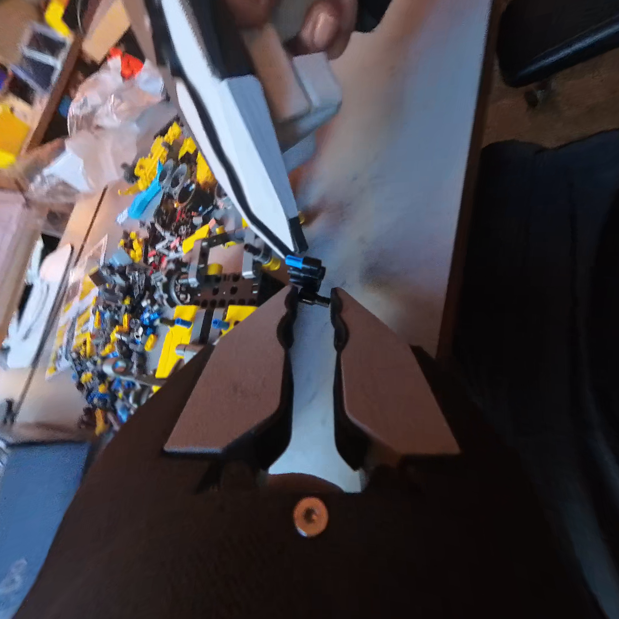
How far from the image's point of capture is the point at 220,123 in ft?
0.379

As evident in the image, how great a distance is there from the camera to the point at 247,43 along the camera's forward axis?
4.46 inches

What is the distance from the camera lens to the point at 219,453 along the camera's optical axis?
2.48 inches

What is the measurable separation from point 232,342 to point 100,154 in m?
0.476

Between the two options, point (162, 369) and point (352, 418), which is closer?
point (352, 418)

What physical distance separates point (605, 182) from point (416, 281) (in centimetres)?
14.6

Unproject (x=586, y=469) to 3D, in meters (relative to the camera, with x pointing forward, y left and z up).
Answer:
(0.146, -0.146, -0.085)

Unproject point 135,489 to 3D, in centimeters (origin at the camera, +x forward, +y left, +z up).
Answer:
(5.7, 3.5, -3.6)

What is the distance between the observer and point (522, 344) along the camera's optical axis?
0.593 feet

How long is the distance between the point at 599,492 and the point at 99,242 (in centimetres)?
60.3

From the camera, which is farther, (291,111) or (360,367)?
(291,111)

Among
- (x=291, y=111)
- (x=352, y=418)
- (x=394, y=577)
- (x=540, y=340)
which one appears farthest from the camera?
(x=540, y=340)

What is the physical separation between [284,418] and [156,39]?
0.169 m

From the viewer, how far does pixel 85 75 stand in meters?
1.587

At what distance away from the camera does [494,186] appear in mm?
220

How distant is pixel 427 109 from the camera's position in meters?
0.167

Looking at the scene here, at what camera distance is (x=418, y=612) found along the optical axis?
0.039m
